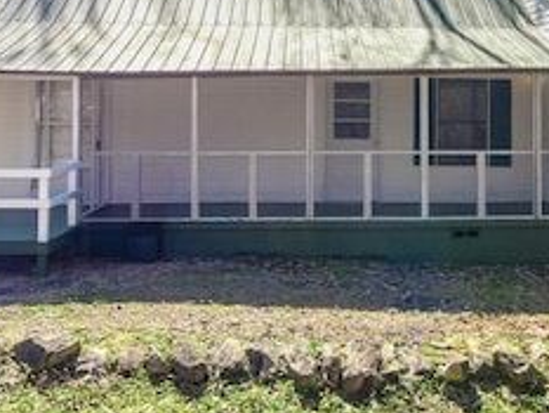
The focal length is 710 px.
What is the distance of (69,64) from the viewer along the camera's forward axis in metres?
9.07

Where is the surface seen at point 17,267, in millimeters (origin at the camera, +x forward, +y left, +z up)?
(9519, 3171, -706)

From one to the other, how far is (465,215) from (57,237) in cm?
532

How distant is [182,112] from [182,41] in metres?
1.33

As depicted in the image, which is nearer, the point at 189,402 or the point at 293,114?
the point at 189,402

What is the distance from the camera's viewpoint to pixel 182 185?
444 inches

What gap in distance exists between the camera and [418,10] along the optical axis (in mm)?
10963

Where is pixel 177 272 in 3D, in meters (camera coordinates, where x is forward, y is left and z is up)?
(8.98, 1.13, -0.75)

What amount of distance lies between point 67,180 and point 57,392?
5.31 metres

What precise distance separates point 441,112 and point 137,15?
495cm

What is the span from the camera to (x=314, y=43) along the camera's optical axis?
978cm

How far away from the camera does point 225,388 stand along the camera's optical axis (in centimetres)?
535

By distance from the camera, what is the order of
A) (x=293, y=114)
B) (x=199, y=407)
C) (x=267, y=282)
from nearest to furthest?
(x=199, y=407), (x=267, y=282), (x=293, y=114)

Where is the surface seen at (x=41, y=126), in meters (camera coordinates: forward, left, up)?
(10.42, 3.26, 1.18)

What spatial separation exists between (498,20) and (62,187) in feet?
22.5

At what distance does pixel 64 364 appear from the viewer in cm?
563

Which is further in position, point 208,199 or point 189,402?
point 208,199

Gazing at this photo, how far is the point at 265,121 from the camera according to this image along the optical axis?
11.0 meters

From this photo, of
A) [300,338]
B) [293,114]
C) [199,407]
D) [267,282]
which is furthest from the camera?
[293,114]

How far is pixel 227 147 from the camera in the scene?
436 inches

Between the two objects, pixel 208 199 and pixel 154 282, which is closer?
pixel 154 282

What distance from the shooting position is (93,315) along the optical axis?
7191 mm

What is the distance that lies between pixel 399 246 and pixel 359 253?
0.54m
